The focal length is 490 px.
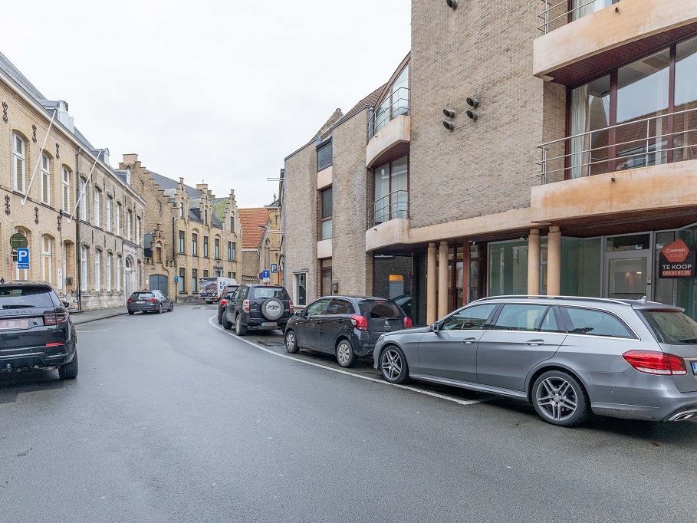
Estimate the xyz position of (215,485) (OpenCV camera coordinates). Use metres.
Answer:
(-1.09, 1.83, 3.96)

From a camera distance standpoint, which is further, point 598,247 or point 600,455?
point 598,247

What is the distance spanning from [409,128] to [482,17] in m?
3.81

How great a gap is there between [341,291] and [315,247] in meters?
3.33

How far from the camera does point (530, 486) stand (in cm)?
406

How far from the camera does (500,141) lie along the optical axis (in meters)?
11.9

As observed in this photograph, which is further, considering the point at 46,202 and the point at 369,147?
the point at 46,202

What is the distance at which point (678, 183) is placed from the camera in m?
8.35

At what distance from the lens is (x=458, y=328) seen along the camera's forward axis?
733 centimetres

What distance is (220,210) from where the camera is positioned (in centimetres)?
6489

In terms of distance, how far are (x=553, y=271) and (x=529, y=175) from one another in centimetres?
224

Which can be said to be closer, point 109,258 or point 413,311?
point 413,311

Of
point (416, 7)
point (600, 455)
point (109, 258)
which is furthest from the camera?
point (109, 258)

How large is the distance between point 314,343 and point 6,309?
5.86 m

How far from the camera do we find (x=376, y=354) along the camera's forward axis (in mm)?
8708

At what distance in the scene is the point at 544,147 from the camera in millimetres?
10902

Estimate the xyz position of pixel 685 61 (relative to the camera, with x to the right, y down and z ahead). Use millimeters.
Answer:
(6283, -3732, 9241)

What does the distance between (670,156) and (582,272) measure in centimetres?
391

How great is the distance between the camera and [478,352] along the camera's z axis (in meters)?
6.83

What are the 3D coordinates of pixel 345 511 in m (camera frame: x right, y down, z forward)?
(-0.02, 1.82, 3.55)

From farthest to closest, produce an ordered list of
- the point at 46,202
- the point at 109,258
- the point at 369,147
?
1. the point at 109,258
2. the point at 46,202
3. the point at 369,147

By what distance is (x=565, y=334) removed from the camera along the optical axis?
5.97 m

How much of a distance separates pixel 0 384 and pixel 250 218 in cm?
6917
